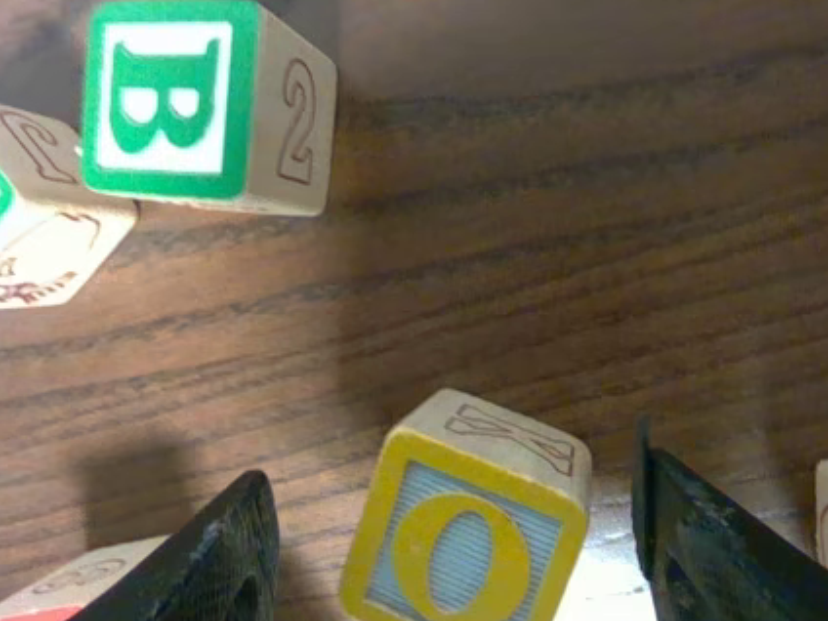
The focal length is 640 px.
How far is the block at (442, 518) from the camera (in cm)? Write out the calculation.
Real size ~ 2.9 cm
Edge pixels: (369, 494), (573, 562)
Size in pixels = sqrt((573 - 369)**2 + (562 - 494)**2) = 215 px
Depth = focal length * real size / size in pixels = 640 * 2.9 / 215 = 8.6 cm
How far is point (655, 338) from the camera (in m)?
0.110
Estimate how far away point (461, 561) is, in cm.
8.6
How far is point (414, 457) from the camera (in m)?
0.088
